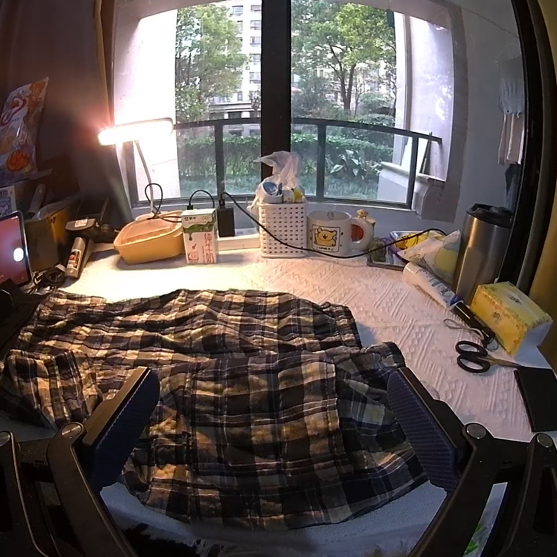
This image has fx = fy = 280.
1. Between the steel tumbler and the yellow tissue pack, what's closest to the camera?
yellow tissue pack
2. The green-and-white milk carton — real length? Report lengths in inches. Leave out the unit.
4.2
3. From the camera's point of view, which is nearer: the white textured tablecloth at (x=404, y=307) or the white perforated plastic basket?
white textured tablecloth
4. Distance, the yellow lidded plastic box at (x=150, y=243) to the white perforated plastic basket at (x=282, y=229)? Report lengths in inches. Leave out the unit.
10.3
